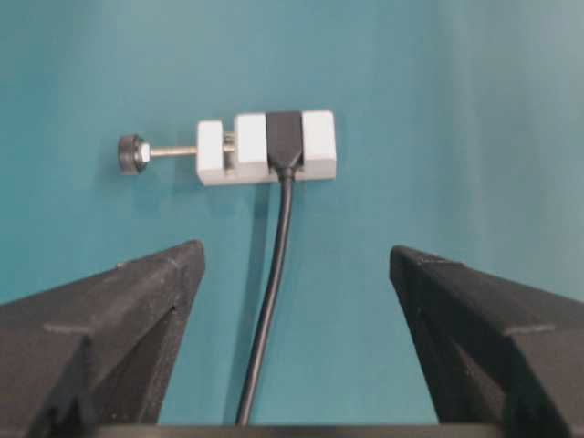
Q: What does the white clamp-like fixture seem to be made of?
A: Probably plastic
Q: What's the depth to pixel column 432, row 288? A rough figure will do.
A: 132 millimetres
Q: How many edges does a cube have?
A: A cube has twelve edges.
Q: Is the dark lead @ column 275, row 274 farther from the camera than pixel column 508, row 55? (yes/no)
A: No
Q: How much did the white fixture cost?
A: The photo can't tell us what the fixture cost.
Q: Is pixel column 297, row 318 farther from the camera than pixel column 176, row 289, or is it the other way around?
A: Pixel column 297, row 318
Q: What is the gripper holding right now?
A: Nothing, it looks empty
